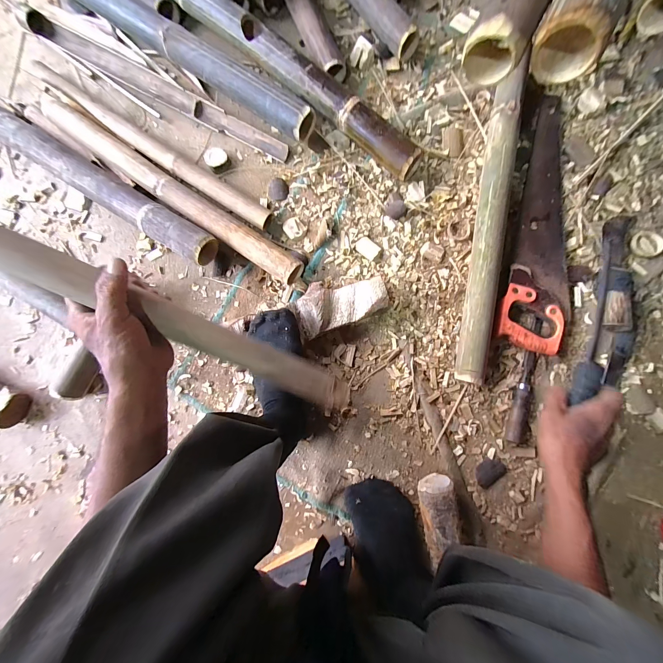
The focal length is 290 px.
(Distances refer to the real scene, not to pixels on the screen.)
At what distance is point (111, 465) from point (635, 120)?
3.408 ft

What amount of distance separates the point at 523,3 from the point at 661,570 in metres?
0.861

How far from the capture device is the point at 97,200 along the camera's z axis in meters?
0.562

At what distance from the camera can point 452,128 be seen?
590 millimetres

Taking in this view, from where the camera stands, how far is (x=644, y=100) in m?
0.577

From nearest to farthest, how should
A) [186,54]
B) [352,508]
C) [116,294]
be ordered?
1. [116,294]
2. [352,508]
3. [186,54]

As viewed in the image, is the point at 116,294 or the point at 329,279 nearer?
the point at 116,294

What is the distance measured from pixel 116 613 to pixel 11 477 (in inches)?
27.49

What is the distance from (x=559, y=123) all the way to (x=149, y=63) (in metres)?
0.875

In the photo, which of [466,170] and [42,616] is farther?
[466,170]

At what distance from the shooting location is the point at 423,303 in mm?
569

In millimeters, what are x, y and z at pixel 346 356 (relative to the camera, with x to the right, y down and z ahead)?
(30, 49, 563)

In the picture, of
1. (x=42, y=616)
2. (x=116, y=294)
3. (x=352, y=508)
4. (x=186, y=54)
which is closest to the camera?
(x=42, y=616)

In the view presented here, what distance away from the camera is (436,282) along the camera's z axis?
22.40 inches

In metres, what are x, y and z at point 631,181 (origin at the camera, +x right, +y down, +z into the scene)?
(0.589, -0.294, 0.563)

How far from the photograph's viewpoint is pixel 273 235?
23.60 inches

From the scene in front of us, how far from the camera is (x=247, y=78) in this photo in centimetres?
54.3

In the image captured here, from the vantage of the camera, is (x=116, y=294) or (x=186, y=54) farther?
(x=186, y=54)

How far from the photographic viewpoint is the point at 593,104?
57.1 cm

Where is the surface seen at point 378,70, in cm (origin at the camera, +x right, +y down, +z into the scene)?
(10.0, -56.0, 61.4)

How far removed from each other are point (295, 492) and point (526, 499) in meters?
0.422

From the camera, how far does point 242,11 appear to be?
1.885 ft

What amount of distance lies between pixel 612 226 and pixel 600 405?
0.388 metres
